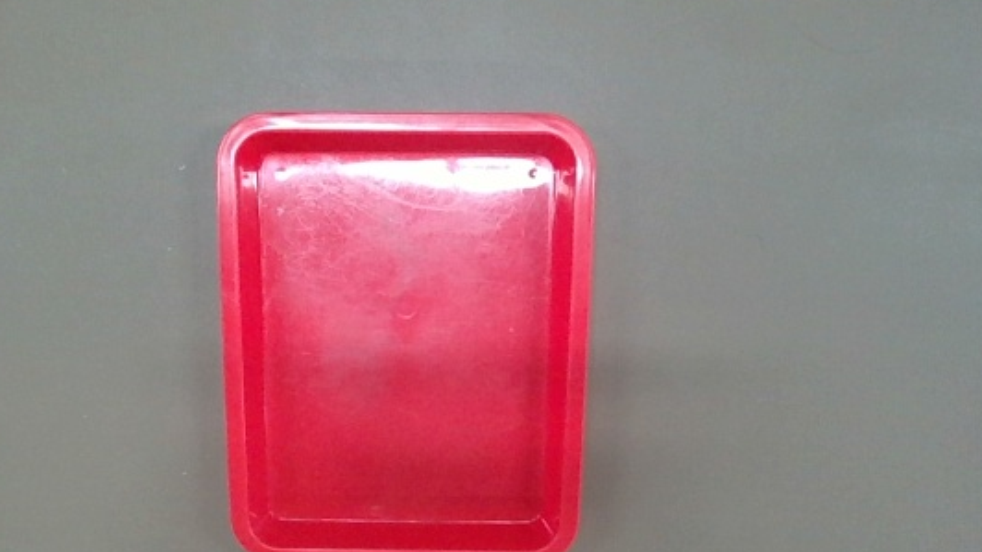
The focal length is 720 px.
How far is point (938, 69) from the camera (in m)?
0.508
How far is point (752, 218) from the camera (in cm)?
52.8
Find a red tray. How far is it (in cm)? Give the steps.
Position in the image: (408, 253)
Edge pixels: (226, 339), (586, 339)
Apparent span = 586 - 226 = 360 px
Actual span: about 26.1 cm
Depth = focal length * actual span / apparent span = 720 * 26.1 / 360 = 52.2 cm
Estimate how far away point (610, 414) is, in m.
0.555
